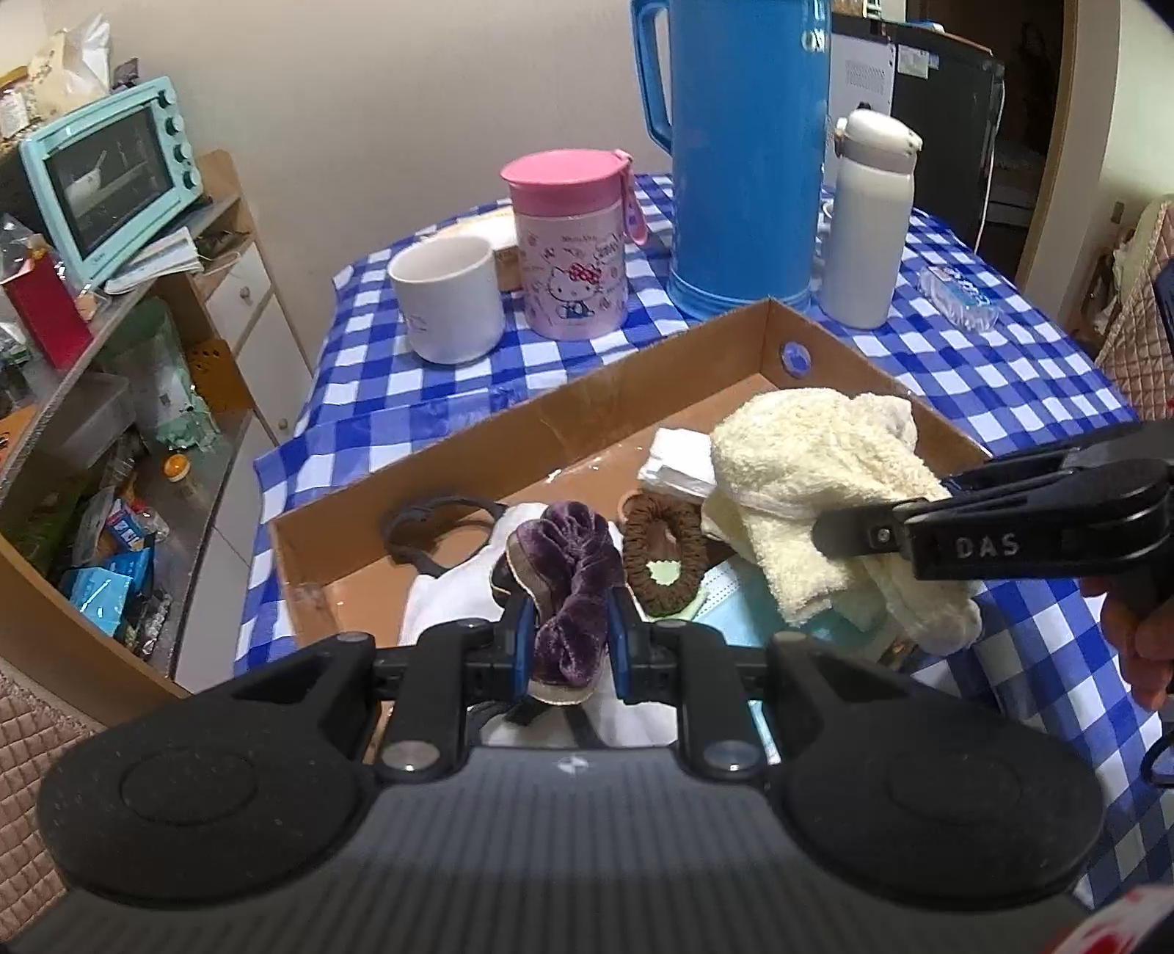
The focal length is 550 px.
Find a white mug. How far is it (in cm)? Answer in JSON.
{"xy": [446, 279], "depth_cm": 36.5}
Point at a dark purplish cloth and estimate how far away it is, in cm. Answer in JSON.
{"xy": [564, 558], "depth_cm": 15.9}
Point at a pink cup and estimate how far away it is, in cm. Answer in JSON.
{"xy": [577, 210], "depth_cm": 35.7}
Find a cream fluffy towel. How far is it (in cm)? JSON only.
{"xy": [792, 455], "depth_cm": 20.4}
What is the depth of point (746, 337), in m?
0.353
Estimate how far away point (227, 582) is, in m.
0.770
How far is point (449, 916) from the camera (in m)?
0.036
